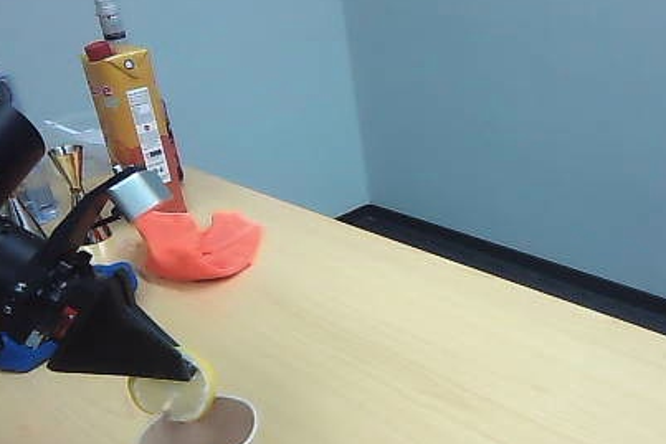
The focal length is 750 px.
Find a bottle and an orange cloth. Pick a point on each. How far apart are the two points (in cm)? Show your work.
Bottle: at (33, 195), depth ~ 104.4 cm
Orange cloth: at (184, 253), depth ~ 85.7 cm
Gap across the image ~ 27.2 cm
Depth gap = 104.4 - 85.7 = 18.7 cm
Total distance = sqrt(gap across the image**2 + depth gap**2) = sqrt(27.2**2 + 18.7**2) = 33.0 cm
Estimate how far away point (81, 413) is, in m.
0.670
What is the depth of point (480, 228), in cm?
254.8
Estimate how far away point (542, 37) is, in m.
2.003
